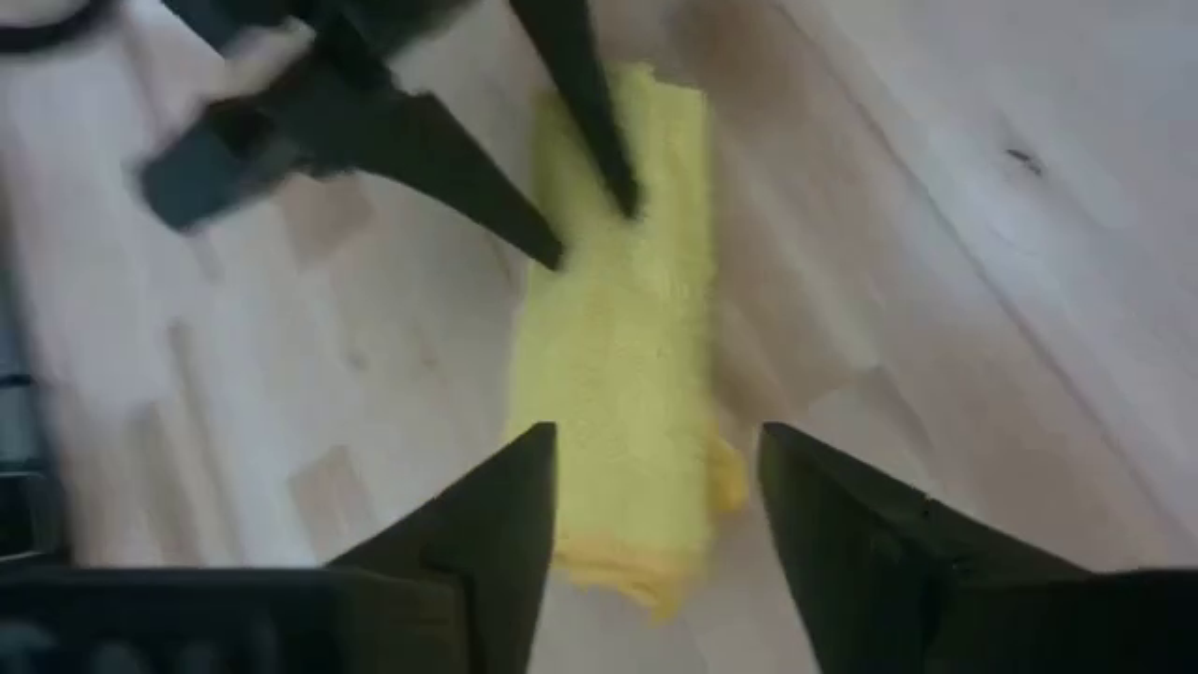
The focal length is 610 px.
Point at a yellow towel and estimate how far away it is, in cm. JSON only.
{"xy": [613, 336], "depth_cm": 18.4}
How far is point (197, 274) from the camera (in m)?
0.28
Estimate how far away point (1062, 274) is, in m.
0.15
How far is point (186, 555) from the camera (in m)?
0.26
